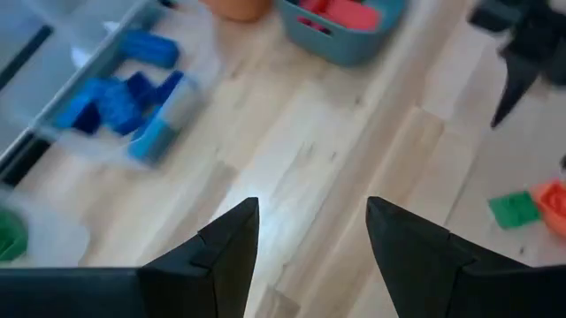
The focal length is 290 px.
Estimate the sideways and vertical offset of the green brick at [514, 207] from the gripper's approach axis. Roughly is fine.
22 cm to the right, then 9 cm down
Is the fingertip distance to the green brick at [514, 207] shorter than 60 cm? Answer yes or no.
yes
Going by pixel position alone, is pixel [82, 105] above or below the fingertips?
above
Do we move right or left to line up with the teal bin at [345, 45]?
right
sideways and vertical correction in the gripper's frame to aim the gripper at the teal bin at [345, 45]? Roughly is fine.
5 cm to the right, then 7 cm up
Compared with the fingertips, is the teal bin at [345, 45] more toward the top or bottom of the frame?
top
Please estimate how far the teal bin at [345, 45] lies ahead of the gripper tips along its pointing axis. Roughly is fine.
24 cm
